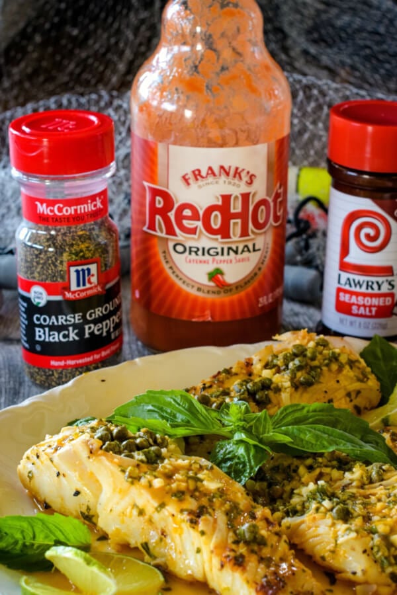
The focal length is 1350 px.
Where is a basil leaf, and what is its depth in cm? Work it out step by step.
Pixel: (171, 412)
Edges: (114, 409), (220, 422)
Apparent size = √((220 − 114)² + (422 − 409)²) = 107 px
True size ≈ 4.4 cm
Distance from the camera = focal length × true size ÷ apparent size = 1350 × 4.4 ÷ 107 = 55.5 cm
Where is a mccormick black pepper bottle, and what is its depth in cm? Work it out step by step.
Pixel: (66, 244)
Edges: (62, 110), (70, 377)
Apparent size = √((70 − 62)² + (377 − 110)²) = 267 px
True size ≈ 12.6 cm
Distance from the camera = focal length × true size ÷ apparent size = 1350 × 12.6 ÷ 267 = 63.7 cm
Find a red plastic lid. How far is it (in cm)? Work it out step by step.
Pixel: (61, 143)
Edges: (10, 145), (113, 139)
Apparent size = √((113 − 10)² + (145 − 139)²) = 103 px
True size ≈ 4.7 cm
Distance from the camera = focal length × true size ÷ apparent size = 1350 × 4.7 ÷ 103 = 61.6 cm
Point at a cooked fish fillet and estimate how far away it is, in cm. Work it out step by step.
Pixel: (296, 376)
Edges: (186, 389), (371, 372)
Apparent size = √((371 − 186)² + (389 − 372)²) = 186 px
True size ≈ 8.1 cm
Distance from the camera = focal length × true size ÷ apparent size = 1350 × 8.1 ÷ 186 = 58.8 cm
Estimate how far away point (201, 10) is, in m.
0.645
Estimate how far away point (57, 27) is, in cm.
87.9
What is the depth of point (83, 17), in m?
0.874
